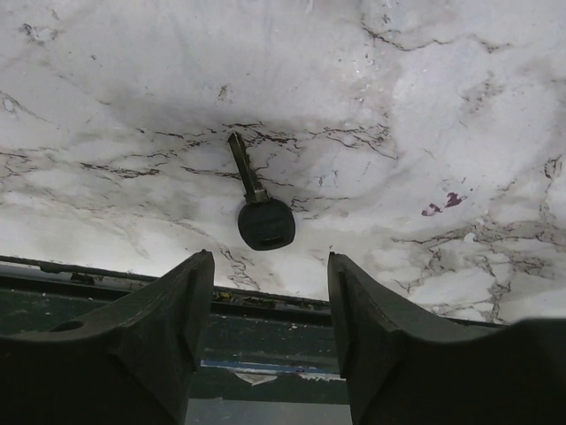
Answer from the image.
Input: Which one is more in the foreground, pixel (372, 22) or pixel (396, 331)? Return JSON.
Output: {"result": "pixel (396, 331)"}
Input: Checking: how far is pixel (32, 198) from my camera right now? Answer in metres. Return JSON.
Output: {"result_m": 0.150}
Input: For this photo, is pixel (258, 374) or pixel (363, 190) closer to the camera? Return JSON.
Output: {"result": "pixel (363, 190)"}
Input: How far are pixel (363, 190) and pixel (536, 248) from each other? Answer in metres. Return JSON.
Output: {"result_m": 0.122}
